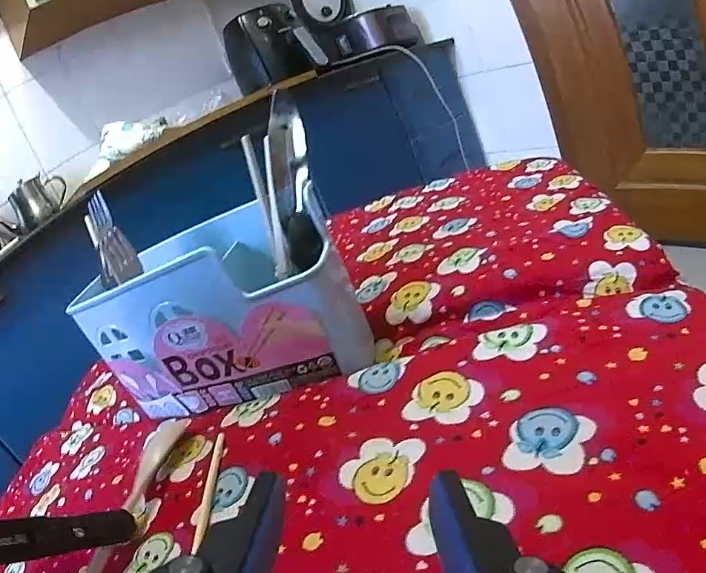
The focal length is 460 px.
The range from the camera to the spot at (489, 152) is 154.4 centimeters.
Looking through the camera, the spot at (473, 129) is about 149.8 centimeters away.
Measured from the camera, the spot at (634, 133) is 112.3 centimeters away.
From the viewpoint, the spot at (633, 84) is farther than the spot at (302, 245) by approximately 77.5 centimeters.
Comparing the spot at (423, 109) and the spot at (151, 465), the smaller distance from the camera belongs to the spot at (151, 465).
The actual distance between the spot at (489, 152) and the spot at (151, 465) is close to 155.4 centimeters.
